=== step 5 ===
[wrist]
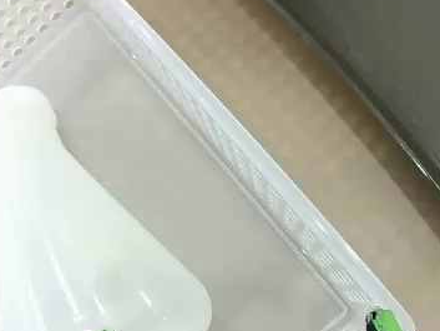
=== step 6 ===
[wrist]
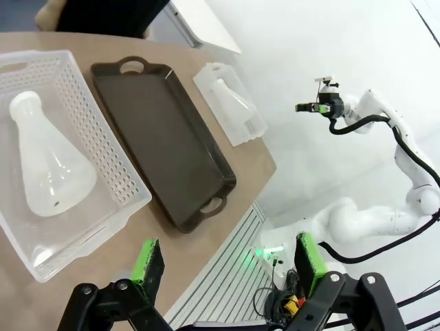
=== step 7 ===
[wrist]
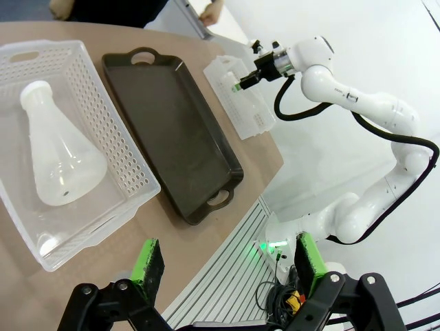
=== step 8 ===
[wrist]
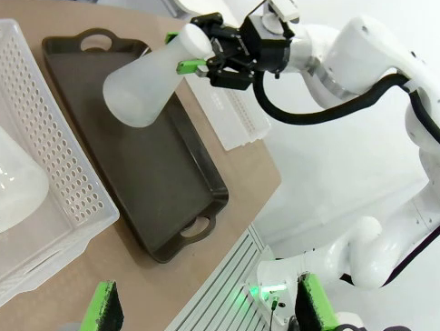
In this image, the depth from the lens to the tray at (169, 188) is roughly 573mm.
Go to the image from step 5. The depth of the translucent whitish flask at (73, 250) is 187mm.
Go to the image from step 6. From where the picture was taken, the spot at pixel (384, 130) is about 1377mm away.
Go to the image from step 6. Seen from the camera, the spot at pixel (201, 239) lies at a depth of 518mm.
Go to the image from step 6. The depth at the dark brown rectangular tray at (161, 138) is 545mm.
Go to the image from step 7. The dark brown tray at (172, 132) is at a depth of 552mm.
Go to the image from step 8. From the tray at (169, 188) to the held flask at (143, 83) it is 205mm.
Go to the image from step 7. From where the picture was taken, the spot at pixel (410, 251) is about 1371mm away.
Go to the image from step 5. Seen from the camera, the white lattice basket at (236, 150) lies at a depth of 197mm.
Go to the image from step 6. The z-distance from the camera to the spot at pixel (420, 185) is 631mm.
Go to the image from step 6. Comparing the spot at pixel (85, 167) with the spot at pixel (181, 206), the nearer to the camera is the spot at pixel (85, 167).
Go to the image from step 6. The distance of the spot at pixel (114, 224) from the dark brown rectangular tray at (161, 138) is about 286mm.
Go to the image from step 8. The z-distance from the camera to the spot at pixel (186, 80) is 803mm.
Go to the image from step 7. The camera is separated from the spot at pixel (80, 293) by 86mm.
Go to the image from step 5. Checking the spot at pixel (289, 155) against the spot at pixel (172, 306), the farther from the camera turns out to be the spot at pixel (289, 155).
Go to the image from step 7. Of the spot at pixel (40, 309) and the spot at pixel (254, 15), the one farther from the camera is the spot at pixel (254, 15).
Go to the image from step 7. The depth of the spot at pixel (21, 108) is 287mm.
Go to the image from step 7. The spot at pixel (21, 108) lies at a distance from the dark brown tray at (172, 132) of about 329mm.
